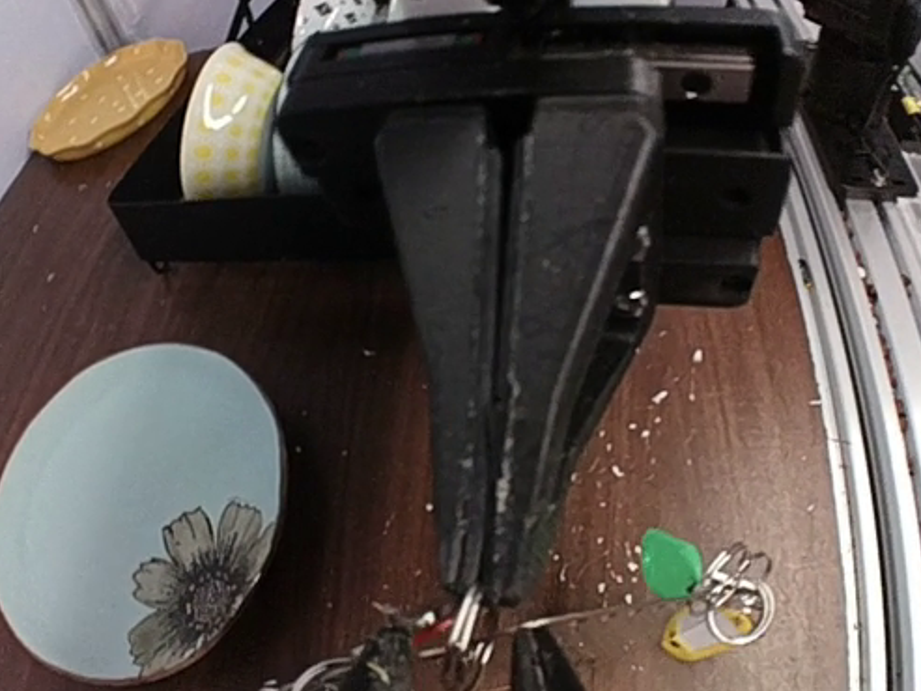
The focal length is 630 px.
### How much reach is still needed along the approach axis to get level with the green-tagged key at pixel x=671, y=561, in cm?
12.6 centimeters

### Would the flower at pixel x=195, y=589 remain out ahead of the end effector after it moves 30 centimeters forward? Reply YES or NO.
NO

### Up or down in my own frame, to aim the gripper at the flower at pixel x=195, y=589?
down

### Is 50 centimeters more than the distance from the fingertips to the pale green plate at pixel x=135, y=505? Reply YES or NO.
YES

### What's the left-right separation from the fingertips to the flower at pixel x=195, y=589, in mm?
left: 129 millimeters

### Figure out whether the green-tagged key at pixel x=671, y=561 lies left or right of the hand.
right

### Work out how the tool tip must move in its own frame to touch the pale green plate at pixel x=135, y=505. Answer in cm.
left: 17.8 centimeters; down: 12.6 centimeters; forward: 17.0 centimeters

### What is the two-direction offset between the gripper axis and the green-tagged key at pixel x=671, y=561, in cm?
right: 9.2 centimeters; down: 11.1 centimeters

